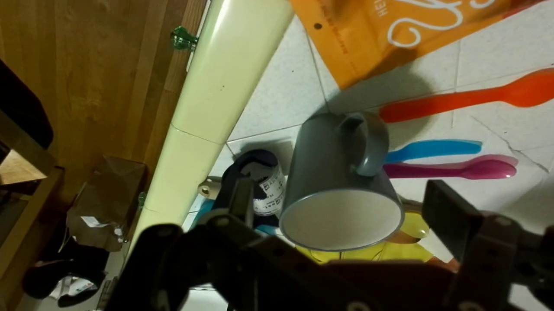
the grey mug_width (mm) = 79
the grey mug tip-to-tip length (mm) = 123
